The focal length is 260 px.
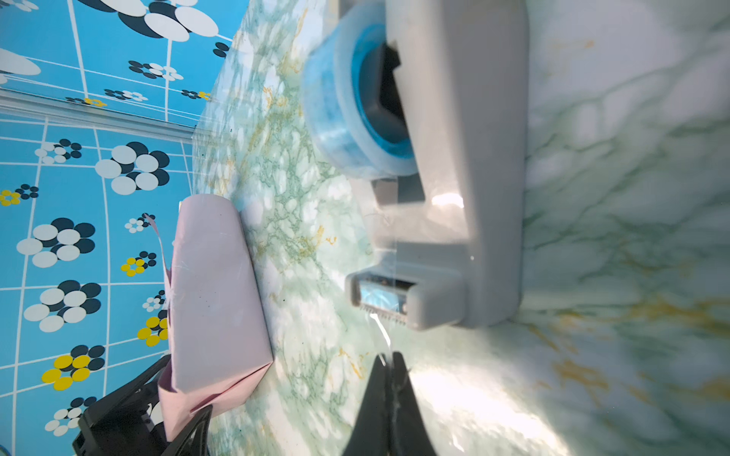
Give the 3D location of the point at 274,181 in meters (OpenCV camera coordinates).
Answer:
(-0.114, -0.039, 0.259)

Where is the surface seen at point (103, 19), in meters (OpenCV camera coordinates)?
(-0.443, -0.294, 0.397)

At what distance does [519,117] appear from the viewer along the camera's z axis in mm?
83

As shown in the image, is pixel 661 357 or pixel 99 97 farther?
pixel 99 97

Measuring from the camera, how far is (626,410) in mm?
70

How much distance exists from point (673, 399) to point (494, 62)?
9.5cm

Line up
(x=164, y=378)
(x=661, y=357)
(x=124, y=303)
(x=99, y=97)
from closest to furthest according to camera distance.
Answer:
(x=661, y=357), (x=164, y=378), (x=99, y=97), (x=124, y=303)

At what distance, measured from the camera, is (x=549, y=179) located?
0.083 m

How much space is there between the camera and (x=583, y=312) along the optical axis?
77mm

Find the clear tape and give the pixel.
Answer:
(382,333)

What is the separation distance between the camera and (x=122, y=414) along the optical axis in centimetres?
27.8

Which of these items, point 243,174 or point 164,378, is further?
point 243,174

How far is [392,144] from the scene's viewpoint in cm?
7.4

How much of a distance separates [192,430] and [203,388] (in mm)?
86

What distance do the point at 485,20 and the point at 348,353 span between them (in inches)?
6.80

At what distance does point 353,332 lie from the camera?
16.2 centimetres

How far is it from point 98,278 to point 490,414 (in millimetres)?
951

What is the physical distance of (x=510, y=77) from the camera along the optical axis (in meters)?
0.079
